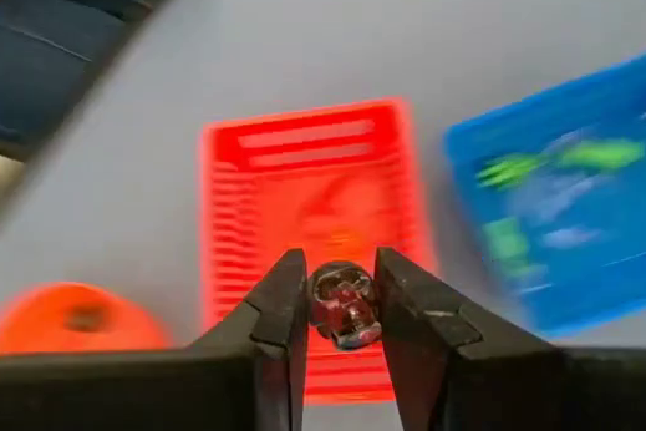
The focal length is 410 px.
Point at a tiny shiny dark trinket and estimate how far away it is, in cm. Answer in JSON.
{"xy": [339, 303], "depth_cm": 9.6}
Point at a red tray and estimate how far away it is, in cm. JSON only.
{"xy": [309, 207], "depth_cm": 27.1}
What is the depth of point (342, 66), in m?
0.294
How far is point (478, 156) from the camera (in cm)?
24.3
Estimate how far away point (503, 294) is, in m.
0.245
